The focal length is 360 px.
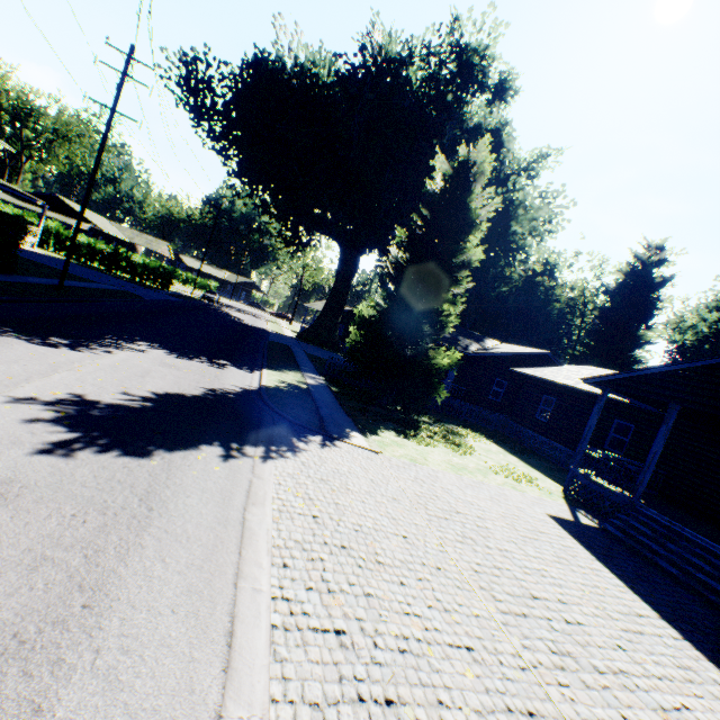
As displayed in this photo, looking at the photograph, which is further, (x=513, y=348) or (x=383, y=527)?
(x=513, y=348)

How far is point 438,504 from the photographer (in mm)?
8391

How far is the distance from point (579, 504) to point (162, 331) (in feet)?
62.8

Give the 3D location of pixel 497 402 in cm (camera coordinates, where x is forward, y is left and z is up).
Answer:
(2705, -1035, -317)

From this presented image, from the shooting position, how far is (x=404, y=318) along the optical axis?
1772cm

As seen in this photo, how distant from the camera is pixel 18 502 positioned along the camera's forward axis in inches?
159

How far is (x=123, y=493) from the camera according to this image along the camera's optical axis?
4.80 m

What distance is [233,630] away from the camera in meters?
3.43

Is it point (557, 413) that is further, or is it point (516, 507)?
point (557, 413)

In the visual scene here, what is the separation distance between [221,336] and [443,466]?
16116 mm

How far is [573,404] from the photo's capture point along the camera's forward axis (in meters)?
21.0

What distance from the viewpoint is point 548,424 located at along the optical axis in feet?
72.7

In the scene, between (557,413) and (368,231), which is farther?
(368,231)

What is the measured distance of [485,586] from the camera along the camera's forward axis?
18.9ft

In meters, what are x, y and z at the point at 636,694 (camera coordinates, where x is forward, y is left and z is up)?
(4.58, -3.52, -4.26)

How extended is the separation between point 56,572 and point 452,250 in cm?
1654

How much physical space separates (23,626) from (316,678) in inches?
95.6

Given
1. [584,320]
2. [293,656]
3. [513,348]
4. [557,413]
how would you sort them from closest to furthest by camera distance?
[293,656], [557,413], [513,348], [584,320]

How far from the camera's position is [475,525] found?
796cm

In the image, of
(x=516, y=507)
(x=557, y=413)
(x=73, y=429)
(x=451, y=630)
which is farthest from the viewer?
(x=557, y=413)

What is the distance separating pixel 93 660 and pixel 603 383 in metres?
16.4

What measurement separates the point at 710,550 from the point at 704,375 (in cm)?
505

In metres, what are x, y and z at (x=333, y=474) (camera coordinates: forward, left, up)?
(7.75, 0.57, -2.46)
